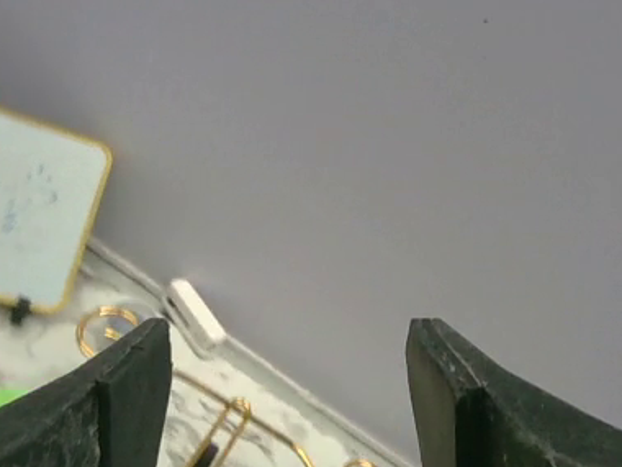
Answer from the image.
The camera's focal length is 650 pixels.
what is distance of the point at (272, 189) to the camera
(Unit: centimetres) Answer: roughly 71.3 cm
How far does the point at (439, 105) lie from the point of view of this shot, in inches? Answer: roughly 23.2 in
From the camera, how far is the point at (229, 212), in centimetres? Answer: roughly 75.4 cm
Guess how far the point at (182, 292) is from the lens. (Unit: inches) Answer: roughly 32.1 in
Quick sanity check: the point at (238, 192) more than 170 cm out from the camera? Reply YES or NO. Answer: NO
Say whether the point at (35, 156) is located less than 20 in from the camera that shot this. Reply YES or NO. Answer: NO
